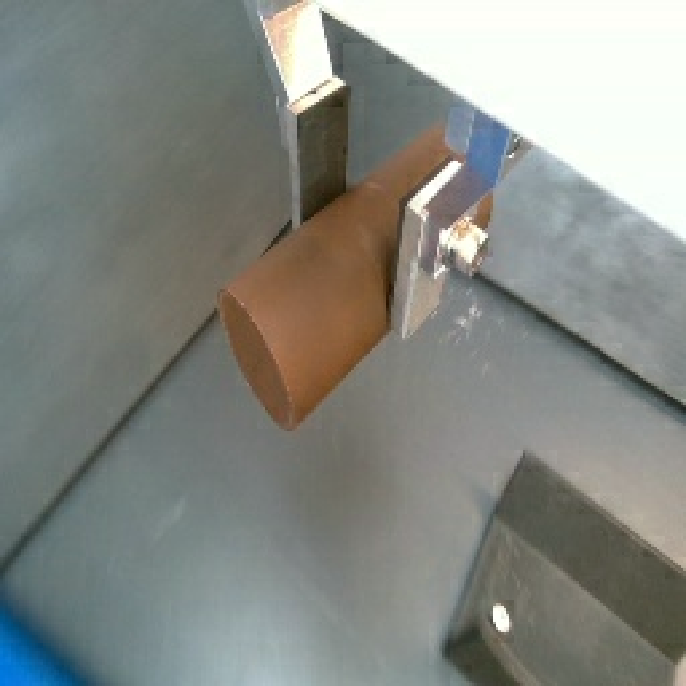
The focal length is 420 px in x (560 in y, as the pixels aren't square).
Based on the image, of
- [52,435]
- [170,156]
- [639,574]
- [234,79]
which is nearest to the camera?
[639,574]

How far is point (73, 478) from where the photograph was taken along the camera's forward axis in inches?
11.55

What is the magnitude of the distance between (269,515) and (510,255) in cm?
26.1

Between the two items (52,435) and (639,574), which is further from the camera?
(52,435)

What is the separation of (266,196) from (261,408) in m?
0.15

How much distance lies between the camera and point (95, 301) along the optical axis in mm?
298

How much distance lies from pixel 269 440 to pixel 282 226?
160 millimetres

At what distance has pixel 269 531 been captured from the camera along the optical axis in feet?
0.94

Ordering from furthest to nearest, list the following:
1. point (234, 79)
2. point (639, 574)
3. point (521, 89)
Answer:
1. point (234, 79)
2. point (639, 574)
3. point (521, 89)

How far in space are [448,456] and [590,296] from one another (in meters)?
0.16

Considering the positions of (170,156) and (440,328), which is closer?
(170,156)

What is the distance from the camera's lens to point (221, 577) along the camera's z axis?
10.75 inches

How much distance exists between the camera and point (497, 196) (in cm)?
36.9

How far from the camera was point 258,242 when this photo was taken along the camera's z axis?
1.248 ft

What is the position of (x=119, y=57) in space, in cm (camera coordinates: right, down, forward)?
(-15.7, -15.8, 30.3)

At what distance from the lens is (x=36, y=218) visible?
10.82 inches

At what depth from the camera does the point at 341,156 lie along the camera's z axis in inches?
5.99

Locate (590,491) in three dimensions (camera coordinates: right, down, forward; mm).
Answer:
(187, 80, 304)

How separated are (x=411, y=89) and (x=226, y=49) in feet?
0.55

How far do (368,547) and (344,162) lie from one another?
20.1cm

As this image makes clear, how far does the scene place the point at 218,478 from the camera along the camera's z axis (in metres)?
0.30

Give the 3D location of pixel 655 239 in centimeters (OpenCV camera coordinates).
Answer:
(25.2, -6.3, 32.6)
